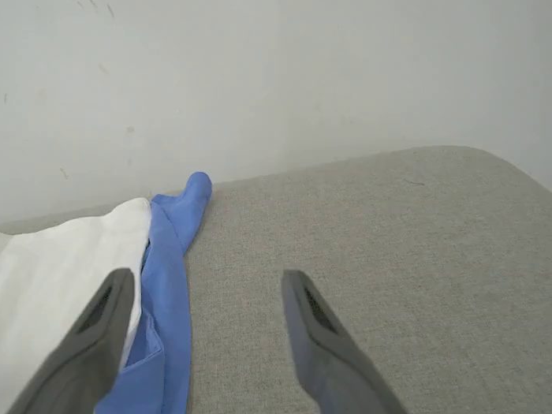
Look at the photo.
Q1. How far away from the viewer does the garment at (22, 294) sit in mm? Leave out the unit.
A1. 321

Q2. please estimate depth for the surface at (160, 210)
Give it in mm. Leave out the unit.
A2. 407

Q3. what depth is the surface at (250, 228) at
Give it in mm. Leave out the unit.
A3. 384

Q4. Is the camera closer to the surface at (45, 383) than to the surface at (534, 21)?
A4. yes

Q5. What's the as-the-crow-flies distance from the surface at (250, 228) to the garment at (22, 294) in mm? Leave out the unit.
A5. 224

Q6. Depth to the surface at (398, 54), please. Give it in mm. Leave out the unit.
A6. 563

